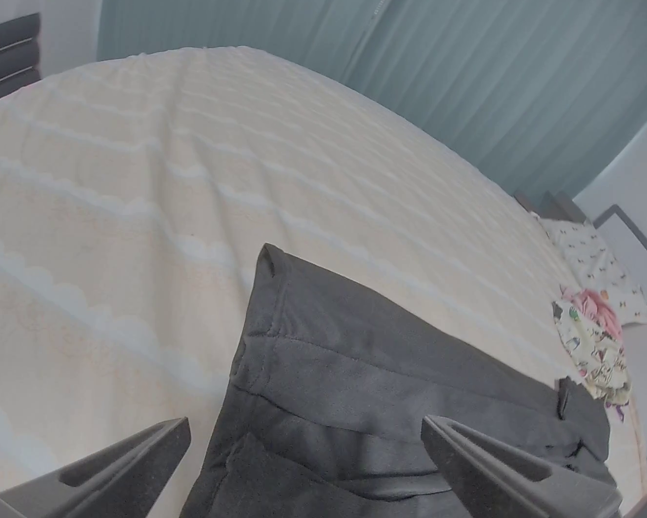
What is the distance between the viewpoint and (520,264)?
19.66 inches

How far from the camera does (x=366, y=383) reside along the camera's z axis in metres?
0.140

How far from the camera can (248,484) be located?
0.081 meters

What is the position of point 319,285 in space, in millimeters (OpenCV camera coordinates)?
(-3, 19, 176)

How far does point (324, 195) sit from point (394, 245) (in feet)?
0.312

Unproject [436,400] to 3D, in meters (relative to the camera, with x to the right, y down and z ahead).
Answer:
(0.083, 0.097, 0.155)

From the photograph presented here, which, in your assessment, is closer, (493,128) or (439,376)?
(439,376)

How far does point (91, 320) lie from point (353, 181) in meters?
0.321

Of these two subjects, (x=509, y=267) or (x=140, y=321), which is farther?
(x=509, y=267)

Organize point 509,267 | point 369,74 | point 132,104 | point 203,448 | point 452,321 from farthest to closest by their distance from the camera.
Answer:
point 369,74
point 509,267
point 132,104
point 452,321
point 203,448

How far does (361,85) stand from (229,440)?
1.585 meters

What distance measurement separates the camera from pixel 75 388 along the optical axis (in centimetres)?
7.7

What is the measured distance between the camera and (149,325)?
116 millimetres

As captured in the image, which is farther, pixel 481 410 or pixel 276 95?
pixel 276 95

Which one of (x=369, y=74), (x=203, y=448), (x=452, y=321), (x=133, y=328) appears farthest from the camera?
(x=369, y=74)

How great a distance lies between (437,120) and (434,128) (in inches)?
1.82

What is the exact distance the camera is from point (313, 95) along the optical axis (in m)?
0.617

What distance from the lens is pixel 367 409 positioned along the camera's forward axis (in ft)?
0.425

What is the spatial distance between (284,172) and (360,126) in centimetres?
38.4

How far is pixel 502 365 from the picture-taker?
23.0 cm

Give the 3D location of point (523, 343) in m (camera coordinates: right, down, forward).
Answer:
(0.288, 0.108, 0.294)

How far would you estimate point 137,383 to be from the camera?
0.095m

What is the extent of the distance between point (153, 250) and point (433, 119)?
158.9cm
